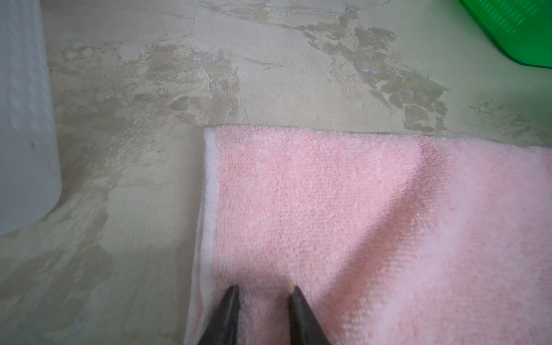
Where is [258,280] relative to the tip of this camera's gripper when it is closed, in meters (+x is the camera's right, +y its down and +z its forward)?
(-0.003, 0.006, 0.009)

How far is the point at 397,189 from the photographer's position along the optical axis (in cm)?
12.4

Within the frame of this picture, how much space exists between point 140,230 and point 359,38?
0.906ft

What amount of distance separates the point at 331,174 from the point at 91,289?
0.14m

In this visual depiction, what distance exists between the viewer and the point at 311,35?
0.694 ft

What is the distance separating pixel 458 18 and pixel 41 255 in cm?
51.9

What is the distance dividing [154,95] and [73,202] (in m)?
0.08

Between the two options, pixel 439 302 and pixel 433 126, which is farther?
pixel 433 126

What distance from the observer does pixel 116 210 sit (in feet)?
0.36

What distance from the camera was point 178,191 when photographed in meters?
0.12

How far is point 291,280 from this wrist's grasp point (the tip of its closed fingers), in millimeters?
20

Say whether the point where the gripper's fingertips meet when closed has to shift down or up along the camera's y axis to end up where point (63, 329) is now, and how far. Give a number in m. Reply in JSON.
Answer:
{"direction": "down", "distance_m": 0.019}

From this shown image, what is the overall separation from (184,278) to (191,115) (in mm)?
101

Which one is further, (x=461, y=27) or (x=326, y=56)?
(x=461, y=27)

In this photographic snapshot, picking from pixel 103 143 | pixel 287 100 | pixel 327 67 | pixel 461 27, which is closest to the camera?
pixel 103 143

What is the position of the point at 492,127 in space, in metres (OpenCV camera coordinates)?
(0.238, -0.038, 0.203)

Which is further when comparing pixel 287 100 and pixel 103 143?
pixel 287 100

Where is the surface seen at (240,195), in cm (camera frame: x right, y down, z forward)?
(-1.5, 1.6, 11.6)

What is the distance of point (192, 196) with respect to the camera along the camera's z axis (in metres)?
0.12

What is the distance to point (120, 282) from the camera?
98mm

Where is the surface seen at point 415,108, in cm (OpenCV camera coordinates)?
(15.0, -5.4, 19.3)

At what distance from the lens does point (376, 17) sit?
253mm

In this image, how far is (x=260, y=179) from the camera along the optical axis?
12.0cm

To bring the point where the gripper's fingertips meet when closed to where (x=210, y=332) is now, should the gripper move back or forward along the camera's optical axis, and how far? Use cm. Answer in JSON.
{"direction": "back", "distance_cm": 3.1}

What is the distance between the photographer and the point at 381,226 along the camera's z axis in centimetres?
11.4

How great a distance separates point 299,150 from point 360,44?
0.17m

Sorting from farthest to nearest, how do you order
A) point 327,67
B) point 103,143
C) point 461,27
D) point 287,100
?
point 461,27 > point 327,67 > point 287,100 > point 103,143
